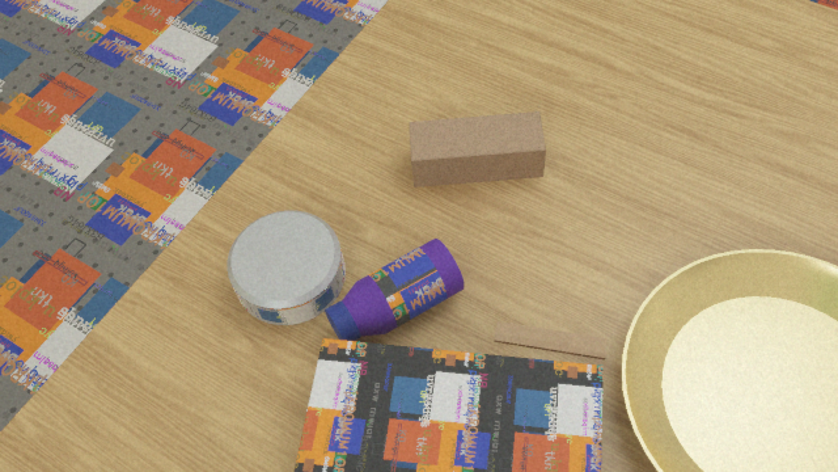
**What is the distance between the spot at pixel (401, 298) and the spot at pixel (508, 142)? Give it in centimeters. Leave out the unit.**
16.0

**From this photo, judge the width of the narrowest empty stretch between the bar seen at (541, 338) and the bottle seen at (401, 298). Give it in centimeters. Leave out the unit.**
3.4

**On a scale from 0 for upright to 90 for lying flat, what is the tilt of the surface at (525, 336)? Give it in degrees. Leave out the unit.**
90

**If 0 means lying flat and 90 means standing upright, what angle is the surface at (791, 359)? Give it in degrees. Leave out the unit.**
0

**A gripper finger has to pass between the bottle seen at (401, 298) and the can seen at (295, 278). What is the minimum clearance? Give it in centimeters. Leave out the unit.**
1.0

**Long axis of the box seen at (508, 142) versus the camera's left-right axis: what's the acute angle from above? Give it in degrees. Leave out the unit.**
3

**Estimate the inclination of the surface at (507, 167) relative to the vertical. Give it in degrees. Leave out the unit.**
0

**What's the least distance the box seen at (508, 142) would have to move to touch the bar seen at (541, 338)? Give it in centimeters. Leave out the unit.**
12.8

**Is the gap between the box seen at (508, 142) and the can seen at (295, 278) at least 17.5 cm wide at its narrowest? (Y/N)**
N.

